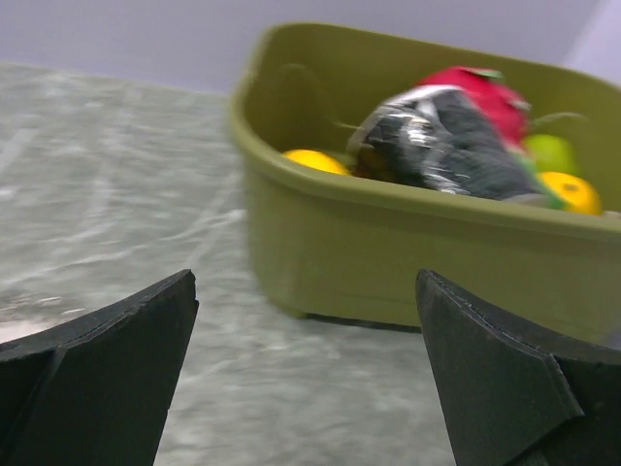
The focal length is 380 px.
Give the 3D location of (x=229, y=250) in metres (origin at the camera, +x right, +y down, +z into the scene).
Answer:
(-0.087, 0.020, 0.375)

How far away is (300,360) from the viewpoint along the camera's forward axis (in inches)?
11.98

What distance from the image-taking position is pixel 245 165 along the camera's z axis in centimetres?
23.5

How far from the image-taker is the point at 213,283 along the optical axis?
34.3cm

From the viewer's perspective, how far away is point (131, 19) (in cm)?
53.9

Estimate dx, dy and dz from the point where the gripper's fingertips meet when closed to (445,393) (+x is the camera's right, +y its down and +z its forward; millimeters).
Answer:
(44, 31, -34)

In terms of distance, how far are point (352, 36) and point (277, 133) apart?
0.13 m

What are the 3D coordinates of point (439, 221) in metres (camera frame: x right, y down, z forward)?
(0.068, -0.005, 0.215)

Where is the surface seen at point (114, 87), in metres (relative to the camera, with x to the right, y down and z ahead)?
(-0.304, -0.215, 0.567)

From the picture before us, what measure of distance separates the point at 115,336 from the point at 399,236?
0.17 meters

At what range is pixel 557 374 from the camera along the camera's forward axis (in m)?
0.06

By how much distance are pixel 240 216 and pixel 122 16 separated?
36.8cm

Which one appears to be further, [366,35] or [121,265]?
[366,35]

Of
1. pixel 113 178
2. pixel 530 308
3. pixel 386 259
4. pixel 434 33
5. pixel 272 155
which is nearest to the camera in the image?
pixel 272 155

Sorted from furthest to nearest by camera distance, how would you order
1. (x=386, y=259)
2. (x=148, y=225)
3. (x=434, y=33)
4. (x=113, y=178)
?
(x=434, y=33) > (x=113, y=178) > (x=148, y=225) > (x=386, y=259)

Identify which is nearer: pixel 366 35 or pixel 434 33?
pixel 366 35

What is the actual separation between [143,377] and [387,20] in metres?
0.55

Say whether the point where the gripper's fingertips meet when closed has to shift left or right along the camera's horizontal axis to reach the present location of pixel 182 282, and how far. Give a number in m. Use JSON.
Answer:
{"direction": "left", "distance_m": 0.042}

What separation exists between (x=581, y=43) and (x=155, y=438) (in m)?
0.65

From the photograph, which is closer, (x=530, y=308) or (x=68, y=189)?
(x=530, y=308)

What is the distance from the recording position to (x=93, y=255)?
1.132ft

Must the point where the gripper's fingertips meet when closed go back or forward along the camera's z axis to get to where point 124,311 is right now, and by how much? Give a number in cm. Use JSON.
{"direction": "back", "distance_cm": 4.9}

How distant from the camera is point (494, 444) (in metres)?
0.08

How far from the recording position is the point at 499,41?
20.65 inches

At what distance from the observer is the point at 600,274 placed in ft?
0.81

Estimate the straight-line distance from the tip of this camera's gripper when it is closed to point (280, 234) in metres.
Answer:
0.10

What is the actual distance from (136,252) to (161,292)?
0.872ft
